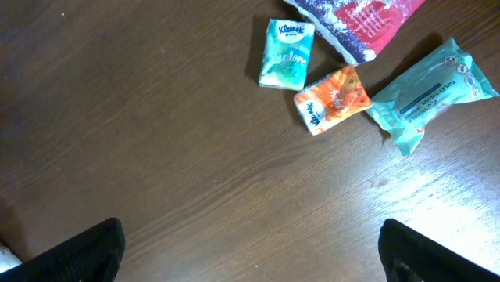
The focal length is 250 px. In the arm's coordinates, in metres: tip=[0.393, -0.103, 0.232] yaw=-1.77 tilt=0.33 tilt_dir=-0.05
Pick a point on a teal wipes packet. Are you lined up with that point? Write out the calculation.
Teal wipes packet: pixel (445, 81)
Spot straight below the gripper: (257, 147)
Gap right in the image ≈ 0.201 m
Gap up in the image ≈ 0.079 m
Image right, in the arm's axes = (cos(yaw), sin(yaw)) = (cos(-1.77), sin(-1.77)) = (-0.198, -0.980)
Image up, in the arm's axes = (-sin(yaw), cos(yaw)) = (0.980, -0.198)
Move = gap right × image right + gap up × image up = 0.201 × (-0.198, -0.980) + 0.079 × (0.980, -0.198) = (0.038, -0.213) m
New position = tip + move = (0.393, -0.103) + (0.038, -0.213) = (0.431, -0.316) m
Distance to move = √(0.038² + (-0.213)²) = 0.216 m
Lined up (within 0.02 m)? 0.216 ≥ 0.02, so no
